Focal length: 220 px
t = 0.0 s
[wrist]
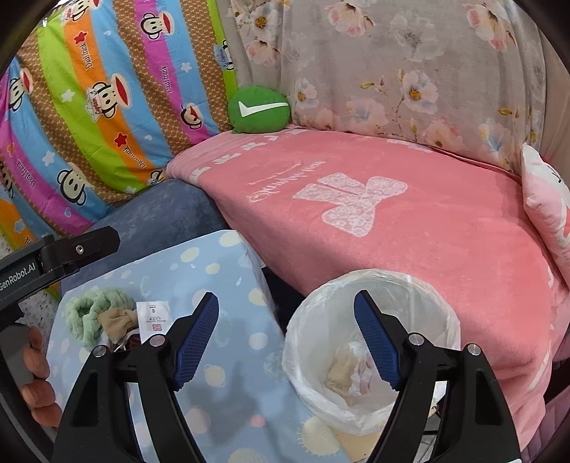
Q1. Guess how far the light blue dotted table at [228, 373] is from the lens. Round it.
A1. roughly 11 in

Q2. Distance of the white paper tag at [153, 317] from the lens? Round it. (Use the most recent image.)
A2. roughly 13 in

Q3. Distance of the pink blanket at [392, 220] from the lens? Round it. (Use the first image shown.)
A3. roughly 17 in

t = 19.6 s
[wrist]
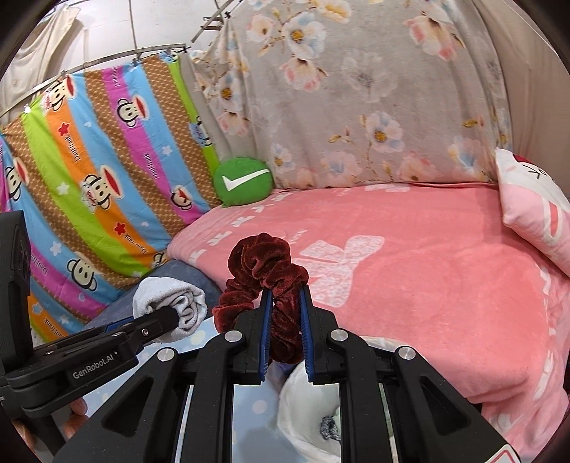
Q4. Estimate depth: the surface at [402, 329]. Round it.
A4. roughly 13 in

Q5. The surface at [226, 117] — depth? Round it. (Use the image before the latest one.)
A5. roughly 44 in

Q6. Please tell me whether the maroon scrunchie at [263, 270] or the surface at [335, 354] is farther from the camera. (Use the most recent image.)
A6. the maroon scrunchie at [263, 270]

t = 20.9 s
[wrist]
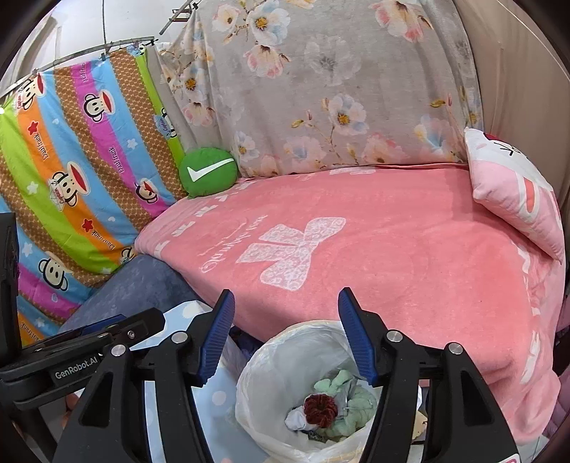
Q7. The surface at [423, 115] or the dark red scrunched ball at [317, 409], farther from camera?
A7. the surface at [423, 115]

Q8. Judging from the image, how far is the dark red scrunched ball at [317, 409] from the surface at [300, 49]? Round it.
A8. roughly 43 in

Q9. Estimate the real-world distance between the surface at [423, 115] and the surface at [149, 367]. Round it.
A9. roughly 35 in

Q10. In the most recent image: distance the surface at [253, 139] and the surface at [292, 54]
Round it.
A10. roughly 19 in

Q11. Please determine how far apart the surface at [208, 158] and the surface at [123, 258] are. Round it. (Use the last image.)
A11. roughly 30 in

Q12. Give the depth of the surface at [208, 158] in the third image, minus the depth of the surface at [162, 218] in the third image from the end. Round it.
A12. 19 in

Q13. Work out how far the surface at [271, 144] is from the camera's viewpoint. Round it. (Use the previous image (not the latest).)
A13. roughly 43 in

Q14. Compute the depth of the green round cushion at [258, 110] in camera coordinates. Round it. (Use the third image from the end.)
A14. roughly 42 in

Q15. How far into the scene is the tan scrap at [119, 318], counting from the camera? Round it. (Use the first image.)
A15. roughly 11 in

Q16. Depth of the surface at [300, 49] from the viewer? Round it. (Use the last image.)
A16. roughly 24 in

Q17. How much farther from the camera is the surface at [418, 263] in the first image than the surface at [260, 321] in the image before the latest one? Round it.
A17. 10 in

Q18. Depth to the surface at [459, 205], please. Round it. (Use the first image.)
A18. roughly 17 in

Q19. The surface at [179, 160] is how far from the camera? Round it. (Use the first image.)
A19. roughly 37 in

